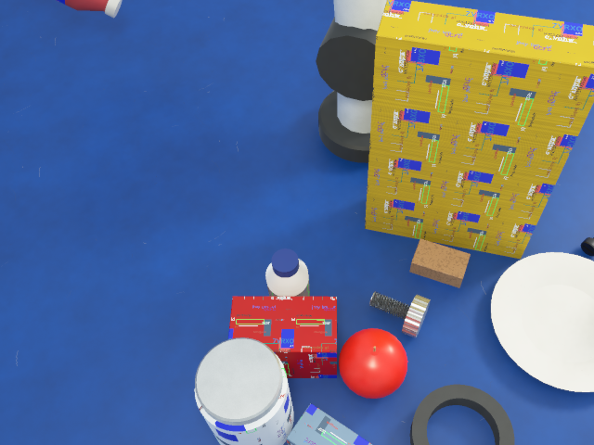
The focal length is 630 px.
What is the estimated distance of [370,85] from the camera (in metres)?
0.782

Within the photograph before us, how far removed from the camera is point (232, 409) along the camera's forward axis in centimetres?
57.9

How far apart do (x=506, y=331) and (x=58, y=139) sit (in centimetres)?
68.6

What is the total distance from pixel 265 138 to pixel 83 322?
359 mm

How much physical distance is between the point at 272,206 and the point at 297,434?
12.68 inches

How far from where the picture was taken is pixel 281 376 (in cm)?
59.5

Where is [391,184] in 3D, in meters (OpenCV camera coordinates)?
(0.111, -0.044, 0.744)

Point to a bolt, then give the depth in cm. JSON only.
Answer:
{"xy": [403, 311], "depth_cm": 73.5}

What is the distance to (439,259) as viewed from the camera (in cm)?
77.7

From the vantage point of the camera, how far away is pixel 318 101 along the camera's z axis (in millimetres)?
972

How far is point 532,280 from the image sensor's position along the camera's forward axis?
77.0cm

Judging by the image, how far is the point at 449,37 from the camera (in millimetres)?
564

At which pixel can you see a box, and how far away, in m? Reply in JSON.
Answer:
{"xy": [290, 331], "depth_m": 0.677}

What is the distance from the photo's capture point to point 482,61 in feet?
1.843

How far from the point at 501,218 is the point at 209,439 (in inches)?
16.46

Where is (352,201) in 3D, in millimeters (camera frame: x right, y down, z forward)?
(76, -29, 863)

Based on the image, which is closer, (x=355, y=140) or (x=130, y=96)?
(x=355, y=140)

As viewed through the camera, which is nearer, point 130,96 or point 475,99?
point 475,99

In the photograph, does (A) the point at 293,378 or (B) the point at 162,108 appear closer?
(A) the point at 293,378

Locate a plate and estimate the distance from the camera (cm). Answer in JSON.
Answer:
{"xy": [569, 322], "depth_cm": 74.2}
